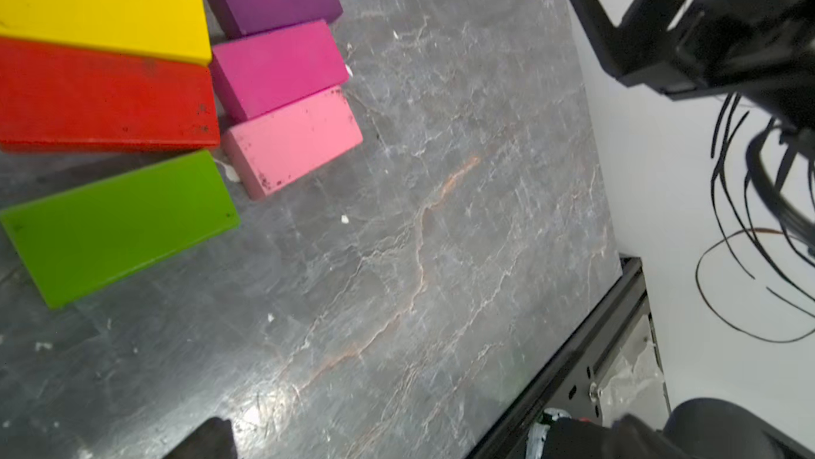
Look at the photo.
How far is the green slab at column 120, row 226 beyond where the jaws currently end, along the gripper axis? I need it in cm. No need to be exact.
5 centimetres.
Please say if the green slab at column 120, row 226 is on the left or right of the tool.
Left.
